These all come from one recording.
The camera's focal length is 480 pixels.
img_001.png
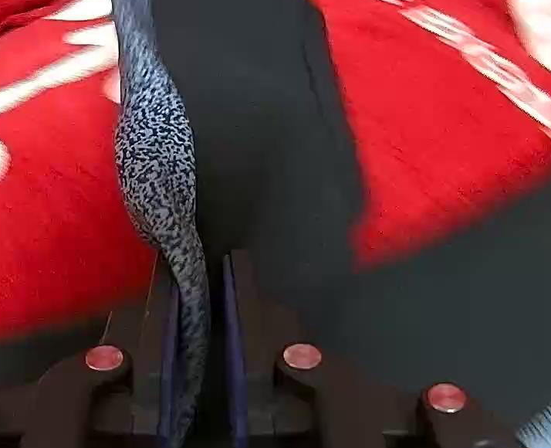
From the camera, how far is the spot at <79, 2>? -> 33.3 cm
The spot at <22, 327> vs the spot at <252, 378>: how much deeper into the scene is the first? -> 12.9 cm
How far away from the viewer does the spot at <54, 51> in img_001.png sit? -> 30.8 cm
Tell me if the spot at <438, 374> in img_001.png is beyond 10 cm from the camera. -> yes
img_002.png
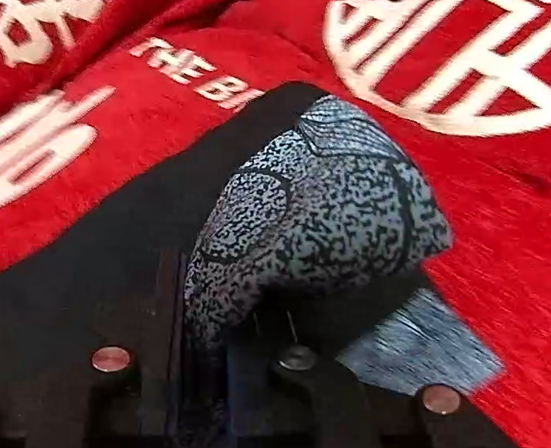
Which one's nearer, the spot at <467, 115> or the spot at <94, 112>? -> the spot at <467, 115>
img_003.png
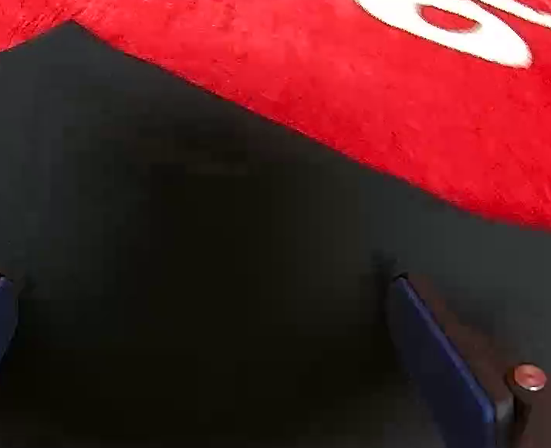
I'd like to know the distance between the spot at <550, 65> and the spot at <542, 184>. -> 10.3 cm
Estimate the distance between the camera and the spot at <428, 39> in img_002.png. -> 33.4 cm
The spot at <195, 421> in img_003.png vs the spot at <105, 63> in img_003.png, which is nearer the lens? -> the spot at <195, 421> in img_003.png
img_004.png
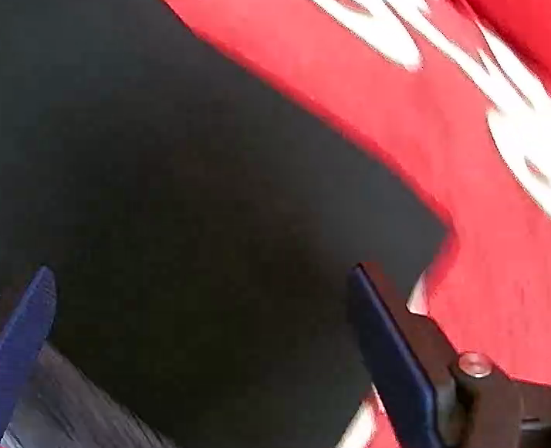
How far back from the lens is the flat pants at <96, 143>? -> 16.7 cm
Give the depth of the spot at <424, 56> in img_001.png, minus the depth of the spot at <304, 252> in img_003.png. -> 14.8 cm
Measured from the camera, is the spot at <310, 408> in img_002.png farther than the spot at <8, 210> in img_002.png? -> no
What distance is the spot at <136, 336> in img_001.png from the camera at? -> 8.8 cm
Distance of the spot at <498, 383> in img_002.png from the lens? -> 19.1 cm
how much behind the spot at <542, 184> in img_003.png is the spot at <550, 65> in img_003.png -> 4.6 cm
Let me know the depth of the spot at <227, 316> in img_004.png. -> 17.2 cm
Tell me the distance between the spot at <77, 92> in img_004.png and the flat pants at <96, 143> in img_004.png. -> 2.3 cm
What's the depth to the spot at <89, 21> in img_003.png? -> 21.8 cm
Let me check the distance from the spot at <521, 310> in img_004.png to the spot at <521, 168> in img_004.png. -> 11.6 cm
